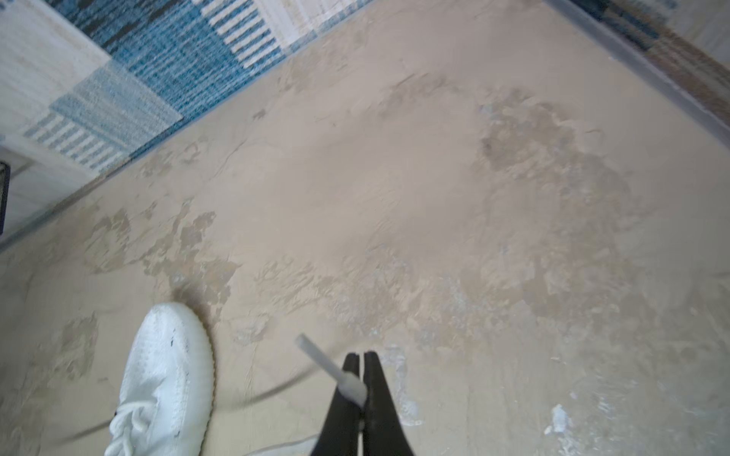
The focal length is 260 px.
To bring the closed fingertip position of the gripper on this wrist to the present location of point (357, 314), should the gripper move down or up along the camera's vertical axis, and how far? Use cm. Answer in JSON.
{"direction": "down", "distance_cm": 3.1}

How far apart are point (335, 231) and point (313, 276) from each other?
50mm

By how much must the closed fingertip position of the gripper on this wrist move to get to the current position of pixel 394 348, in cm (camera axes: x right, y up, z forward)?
(3.1, -5.3, 13.6)

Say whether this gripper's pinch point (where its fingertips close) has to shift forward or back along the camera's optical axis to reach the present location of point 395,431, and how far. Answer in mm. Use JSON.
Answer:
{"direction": "back", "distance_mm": 32}

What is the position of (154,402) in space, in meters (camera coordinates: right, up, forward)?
(-0.196, -0.159, 0.244)

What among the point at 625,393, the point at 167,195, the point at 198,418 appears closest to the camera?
the point at 625,393

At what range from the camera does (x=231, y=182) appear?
35.8 cm

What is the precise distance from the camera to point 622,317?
0.190m

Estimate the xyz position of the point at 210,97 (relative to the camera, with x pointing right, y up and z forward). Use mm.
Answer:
(-264, 209, 452)

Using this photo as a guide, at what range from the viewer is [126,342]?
0.327 metres

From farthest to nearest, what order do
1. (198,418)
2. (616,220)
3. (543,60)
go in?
(543,60) > (198,418) > (616,220)

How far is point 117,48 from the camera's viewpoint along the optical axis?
1.177 ft

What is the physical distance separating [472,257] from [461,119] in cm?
14.3

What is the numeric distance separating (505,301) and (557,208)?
0.090 metres

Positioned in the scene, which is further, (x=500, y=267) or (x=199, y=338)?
(x=199, y=338)

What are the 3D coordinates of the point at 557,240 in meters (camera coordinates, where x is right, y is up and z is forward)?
(0.166, -0.013, 0.218)

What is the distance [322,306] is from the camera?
0.861 feet

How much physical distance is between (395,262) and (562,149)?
184 mm

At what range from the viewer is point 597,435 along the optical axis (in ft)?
0.573

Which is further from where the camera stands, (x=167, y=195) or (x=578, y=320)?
(x=167, y=195)

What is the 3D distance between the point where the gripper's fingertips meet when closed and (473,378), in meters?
0.158

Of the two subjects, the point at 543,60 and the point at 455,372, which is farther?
the point at 543,60

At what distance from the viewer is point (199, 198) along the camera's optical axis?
369mm

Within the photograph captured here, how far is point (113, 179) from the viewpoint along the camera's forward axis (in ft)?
1.485

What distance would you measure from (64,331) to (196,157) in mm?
298

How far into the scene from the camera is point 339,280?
265 mm

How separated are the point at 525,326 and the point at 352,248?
0.165m
